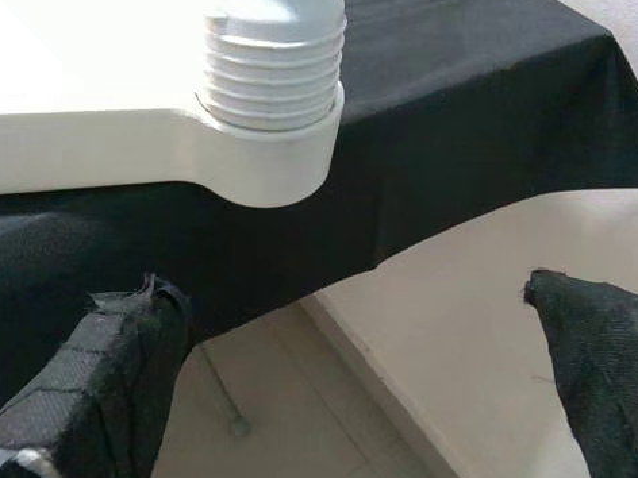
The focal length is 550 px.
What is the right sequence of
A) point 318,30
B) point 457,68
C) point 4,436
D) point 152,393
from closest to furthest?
1. point 4,436
2. point 152,393
3. point 318,30
4. point 457,68

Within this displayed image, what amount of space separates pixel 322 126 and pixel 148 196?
0.08m

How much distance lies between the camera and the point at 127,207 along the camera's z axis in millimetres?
231

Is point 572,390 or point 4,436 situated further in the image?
point 572,390

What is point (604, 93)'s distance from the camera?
14.46 inches

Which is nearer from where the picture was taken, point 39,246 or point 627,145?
point 39,246

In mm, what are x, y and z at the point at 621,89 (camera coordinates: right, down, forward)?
(200, -99, 360)

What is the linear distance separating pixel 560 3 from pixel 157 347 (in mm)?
418

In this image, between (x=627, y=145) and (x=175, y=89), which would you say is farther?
(x=627, y=145)

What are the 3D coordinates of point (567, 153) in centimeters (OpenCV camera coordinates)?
(17.9, -6.2, 39.4)

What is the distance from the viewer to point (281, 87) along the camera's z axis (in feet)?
0.60

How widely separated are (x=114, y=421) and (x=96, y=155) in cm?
16.3

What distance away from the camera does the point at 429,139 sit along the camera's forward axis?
0.32 m

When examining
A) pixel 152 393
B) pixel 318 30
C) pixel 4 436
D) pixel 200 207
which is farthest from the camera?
pixel 200 207

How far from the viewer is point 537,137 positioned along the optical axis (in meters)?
0.38

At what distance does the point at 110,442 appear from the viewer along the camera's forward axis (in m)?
0.07

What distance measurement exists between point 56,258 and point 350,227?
162 mm

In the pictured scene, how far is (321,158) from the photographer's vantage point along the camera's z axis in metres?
0.22

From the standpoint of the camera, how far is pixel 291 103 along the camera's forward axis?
18.8cm

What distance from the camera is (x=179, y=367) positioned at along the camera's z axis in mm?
98

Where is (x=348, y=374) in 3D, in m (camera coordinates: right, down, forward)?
(0.047, 0.224, 0.902)

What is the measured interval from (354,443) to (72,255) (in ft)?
2.31

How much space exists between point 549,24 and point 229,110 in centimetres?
28.2
